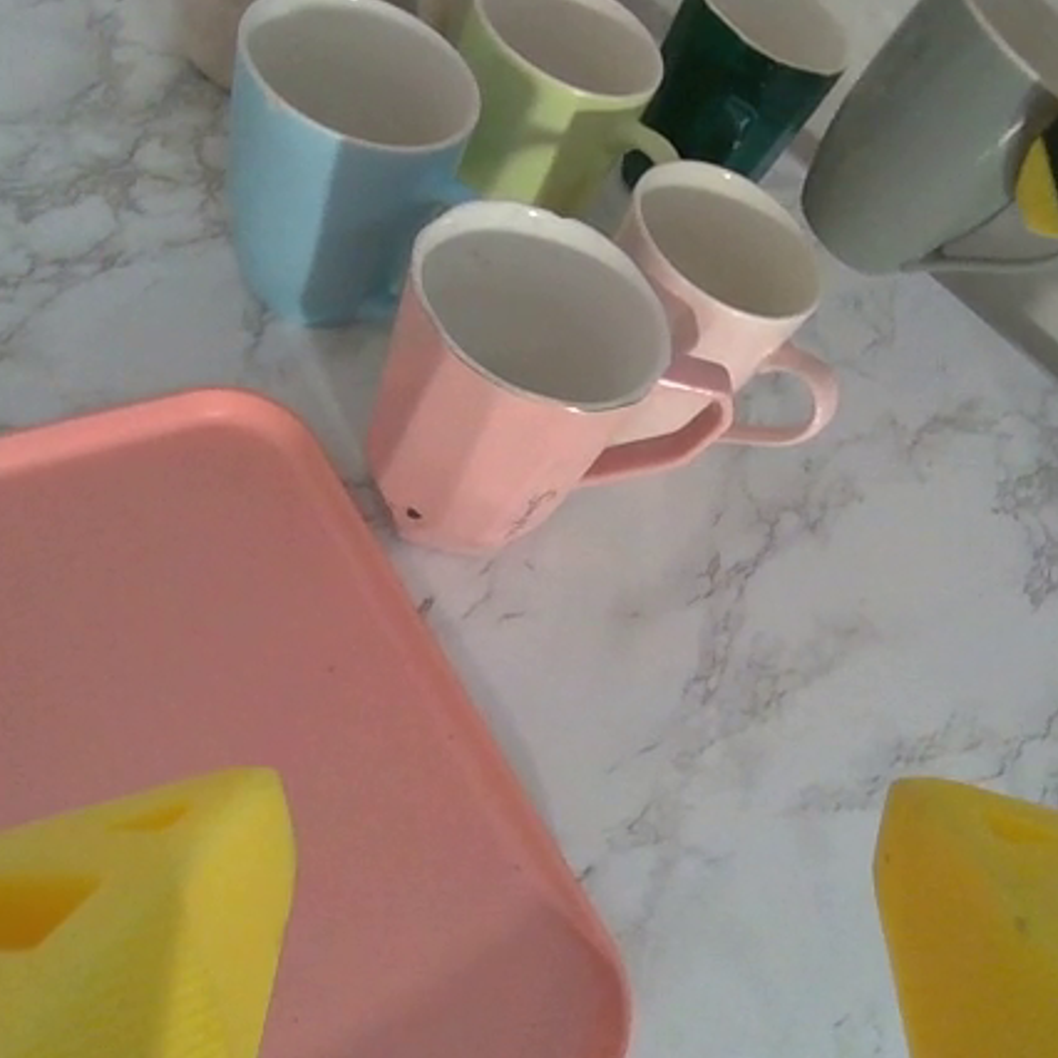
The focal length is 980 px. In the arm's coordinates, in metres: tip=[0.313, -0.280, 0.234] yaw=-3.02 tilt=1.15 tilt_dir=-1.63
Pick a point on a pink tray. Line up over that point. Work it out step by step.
Pink tray: pixel (85, 624)
Going straight down, the gripper lands at: (281, 1048)
Offset right in the image ≈ -0.080 m
Offset up in the image ≈ 0.112 m
Image right, in the arm's axes = (cos(yaw), sin(yaw)) = (cos(-3.02), sin(-3.02)) = (-0.993, -0.121)
Image up, in the arm's axes = (-sin(yaw), cos(yaw)) = (0.121, -0.993)
Move = offset right × image right + offset up × image up = -0.080 × (-0.993, -0.121) + 0.112 × (0.121, -0.993) = (0.093, -0.102) m
Target = tip + move = (0.313, -0.280) + (0.093, -0.102) = (0.406, -0.382) m
Length of the move = √(0.093² + (-0.102)²) = 0.138 m
Already lined up (within 0.02 m)? 0.138 ≥ 0.02, so no
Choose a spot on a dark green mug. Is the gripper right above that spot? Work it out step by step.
Dark green mug: pixel (756, 43)
Going straight down, the gripper lands at: (281, 1048)
Offset right in the image ≈ 0.125 m
Offset up in the image ≈ 0.410 m
Image right, in the arm's axes = (cos(yaw), sin(yaw)) = (cos(-3.02), sin(-3.02)) = (-0.993, -0.121)
Image up, in the arm's axes = (-sin(yaw), cos(yaw)) = (0.121, -0.993)
Move = offset right × image right + offset up × image up = 0.125 × (-0.993, -0.121) + 0.410 × (0.121, -0.993) = (-0.075, -0.422) m
Target = tip + move = (0.313, -0.280) + (-0.075, -0.422) = (0.238, -0.702) m
Length of the move = √((-0.075)² + (-0.422)²) = 0.429 m
Lined up (within 0.02 m)? 0.429 ≥ 0.02, so no
